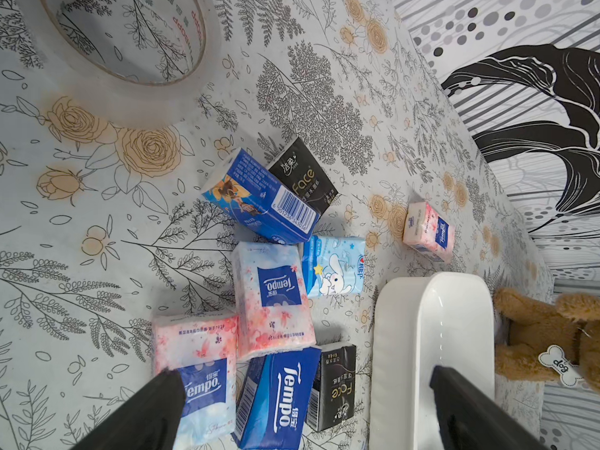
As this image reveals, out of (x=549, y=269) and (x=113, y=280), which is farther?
(x=549, y=269)

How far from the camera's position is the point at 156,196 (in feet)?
0.622

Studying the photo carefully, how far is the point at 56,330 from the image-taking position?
0.512 feet

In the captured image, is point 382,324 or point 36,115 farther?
point 382,324

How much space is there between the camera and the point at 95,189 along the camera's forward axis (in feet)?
0.559

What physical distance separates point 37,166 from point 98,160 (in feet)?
0.094

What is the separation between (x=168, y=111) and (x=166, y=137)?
17mm

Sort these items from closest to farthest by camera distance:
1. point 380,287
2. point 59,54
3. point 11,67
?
1. point 59,54
2. point 11,67
3. point 380,287

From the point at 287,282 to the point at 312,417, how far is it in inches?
4.65

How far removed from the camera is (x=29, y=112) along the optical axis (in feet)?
0.510

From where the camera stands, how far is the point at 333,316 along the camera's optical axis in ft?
0.898

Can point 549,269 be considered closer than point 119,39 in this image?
No

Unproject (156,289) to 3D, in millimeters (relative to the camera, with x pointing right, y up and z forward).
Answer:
(-99, -42, 186)

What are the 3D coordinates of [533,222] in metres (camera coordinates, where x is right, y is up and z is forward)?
(0.521, 0.005, 0.595)

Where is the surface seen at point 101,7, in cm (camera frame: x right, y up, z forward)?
(-13.0, 13.3, 17.7)

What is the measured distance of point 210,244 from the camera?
20.9 centimetres

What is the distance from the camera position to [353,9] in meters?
0.318

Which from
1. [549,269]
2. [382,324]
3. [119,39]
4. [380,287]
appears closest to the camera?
[119,39]

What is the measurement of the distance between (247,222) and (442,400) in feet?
0.521

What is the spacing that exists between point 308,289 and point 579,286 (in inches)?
33.96

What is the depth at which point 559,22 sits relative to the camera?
12.79 inches

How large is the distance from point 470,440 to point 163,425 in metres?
0.091

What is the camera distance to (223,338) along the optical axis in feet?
0.592
